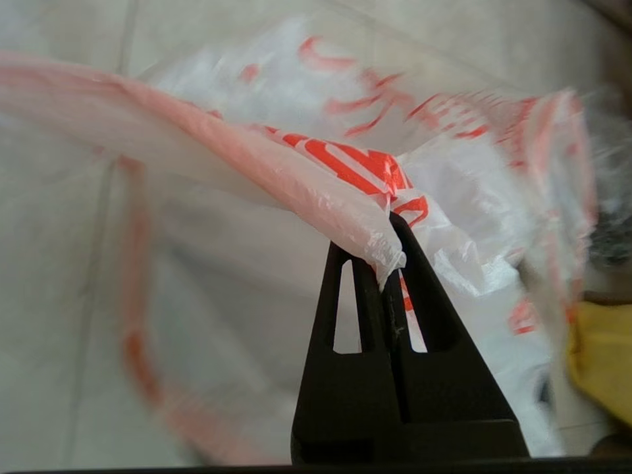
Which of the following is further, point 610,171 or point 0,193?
point 610,171

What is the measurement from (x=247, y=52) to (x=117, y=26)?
0.463 ft

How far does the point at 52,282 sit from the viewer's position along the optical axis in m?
0.416

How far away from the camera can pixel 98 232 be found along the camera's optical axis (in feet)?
1.440

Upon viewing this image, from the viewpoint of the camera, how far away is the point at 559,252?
656mm

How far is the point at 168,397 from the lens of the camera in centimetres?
44.7

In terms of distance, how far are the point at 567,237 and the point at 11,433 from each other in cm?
74.2

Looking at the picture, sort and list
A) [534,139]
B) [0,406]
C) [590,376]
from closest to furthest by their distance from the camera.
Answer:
[0,406], [534,139], [590,376]

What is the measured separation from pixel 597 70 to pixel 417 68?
22.35 inches

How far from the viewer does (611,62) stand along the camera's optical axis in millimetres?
996

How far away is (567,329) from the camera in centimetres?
75.7

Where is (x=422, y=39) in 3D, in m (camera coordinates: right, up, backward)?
(0.174, 0.322, -0.696)

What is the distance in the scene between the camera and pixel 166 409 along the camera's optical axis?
44.6 centimetres

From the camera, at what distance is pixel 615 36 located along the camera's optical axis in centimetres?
102.3

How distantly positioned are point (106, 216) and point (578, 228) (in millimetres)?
661

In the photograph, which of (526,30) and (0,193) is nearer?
(0,193)

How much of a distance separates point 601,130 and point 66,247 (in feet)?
2.870

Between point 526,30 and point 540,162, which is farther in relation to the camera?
point 526,30

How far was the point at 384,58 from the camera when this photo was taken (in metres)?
0.651

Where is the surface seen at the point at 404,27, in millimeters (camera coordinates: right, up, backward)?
(140, 331, -679)

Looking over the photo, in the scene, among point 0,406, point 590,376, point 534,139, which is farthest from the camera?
point 590,376

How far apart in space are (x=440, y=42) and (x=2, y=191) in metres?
0.650

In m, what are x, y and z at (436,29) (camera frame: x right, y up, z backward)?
(0.202, 0.346, -0.715)
